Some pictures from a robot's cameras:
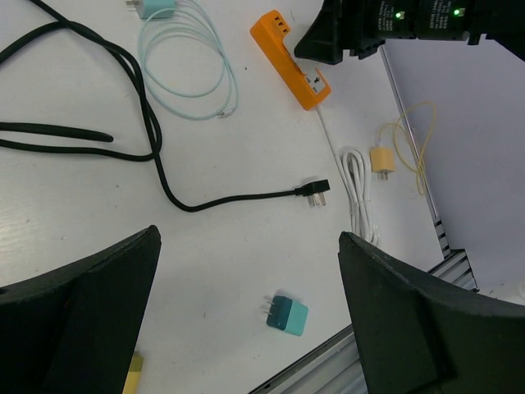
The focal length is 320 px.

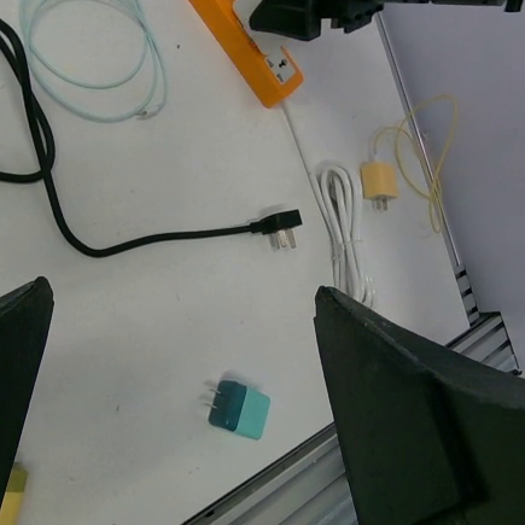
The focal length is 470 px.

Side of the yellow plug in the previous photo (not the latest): right.
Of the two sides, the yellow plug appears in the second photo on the right.
